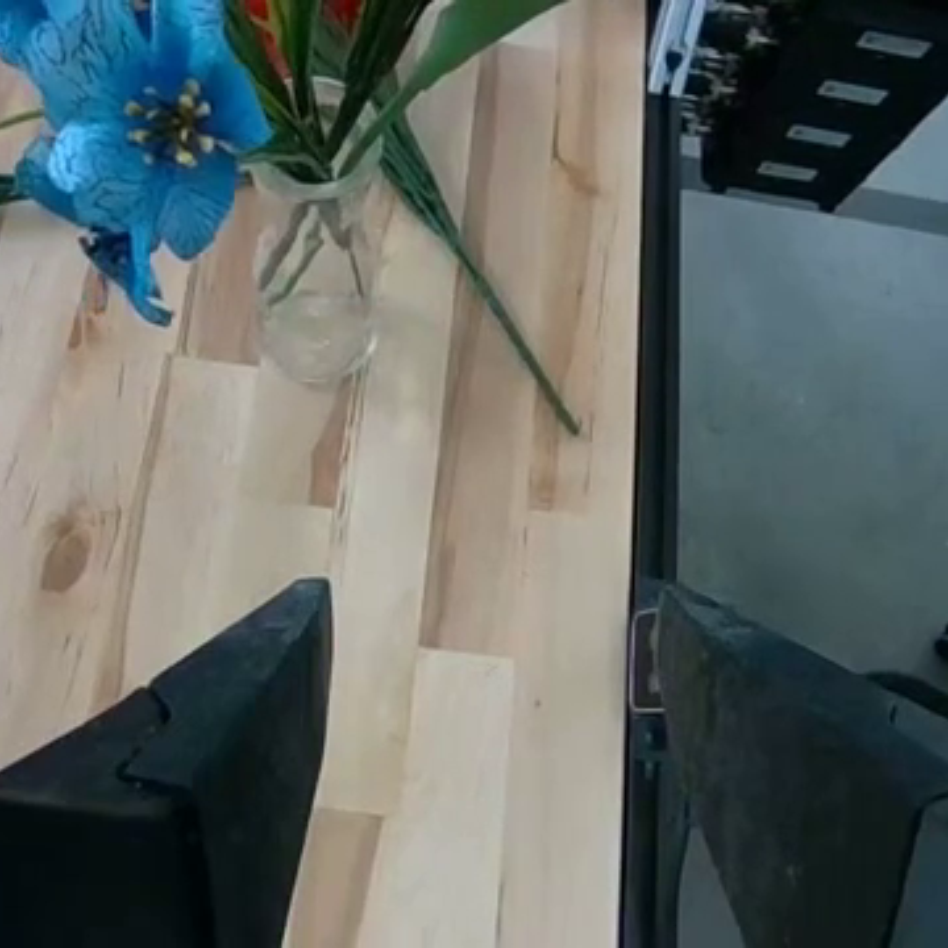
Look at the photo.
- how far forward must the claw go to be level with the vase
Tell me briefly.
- 325 millimeters or so.
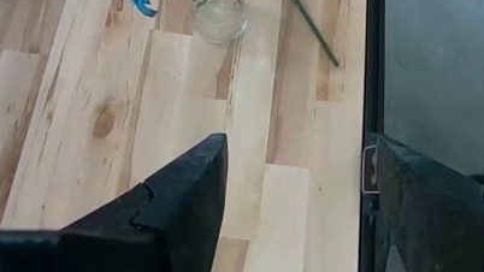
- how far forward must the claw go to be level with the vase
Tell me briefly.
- 303 millimeters or so.
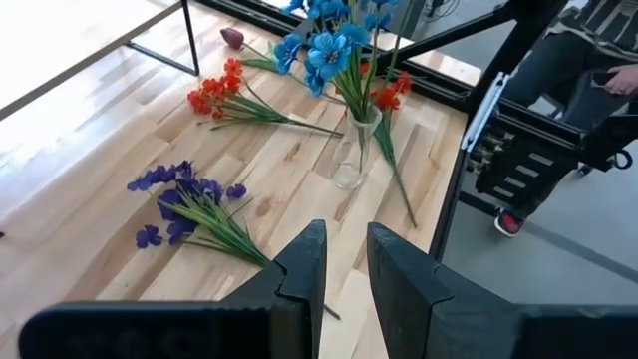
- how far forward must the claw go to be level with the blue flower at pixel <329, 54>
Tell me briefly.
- 249 millimeters or so.
